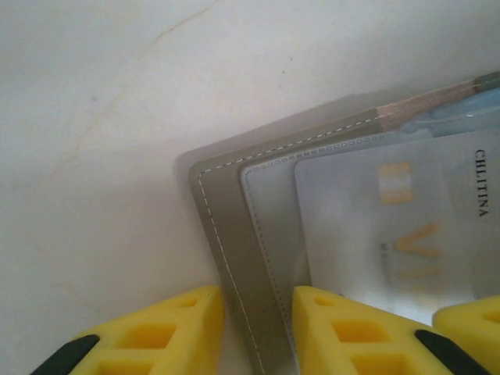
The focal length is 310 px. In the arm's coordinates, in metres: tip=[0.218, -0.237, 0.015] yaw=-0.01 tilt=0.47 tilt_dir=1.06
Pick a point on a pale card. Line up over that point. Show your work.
Pale card: at (375, 226)
Where the gripper would land: (254, 300)
Error right in the picture: about 0.039 m
Error up in the picture: about 0.021 m
Picture right, in the arm's axes = (cos(yaw), sin(yaw)) = (cos(-0.01), sin(-0.01)) = (1.000, -0.010)
Picture up, in the arm's axes = (-sin(yaw), cos(yaw)) = (0.010, 1.000)
Move = error right * picture right + error up * picture up = 0.039 * (1.000, -0.010) + 0.021 * (0.010, 1.000) = (0.039, 0.021) m
New position = tip + move = (0.218, -0.237) + (0.039, 0.021) = (0.257, -0.216) m
Length of the move = sqrt(0.039^2 + 0.021^2) = 0.044 m
Lined up before moving (within 0.02 m)? 0.044 >= 0.02, so no
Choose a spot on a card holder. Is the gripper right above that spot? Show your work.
Card holder: at (234, 234)
Where the gripper would land: (254, 300)
Error right in the picture: about -0.006 m
Error up in the picture: about 0.021 m
Picture right, in the arm's axes = (cos(yaw), sin(yaw)) = (cos(-0.01), sin(-0.01)) = (1.000, -0.010)
Picture up, in the arm's axes = (-sin(yaw), cos(yaw)) = (0.010, 1.000)
Move = error right * picture right + error up * picture up = -0.006 * (1.000, -0.010) + 0.021 * (0.010, 1.000) = (-0.006, 0.021) m
New position = tip + move = (0.218, -0.237) + (-0.006, 0.021) = (0.212, -0.216) m
Length of the move = sqrt((-0.006)^2 + 0.021^2) = 0.022 m
Lined up (within 0.02 m)? 0.022 >= 0.02, so no
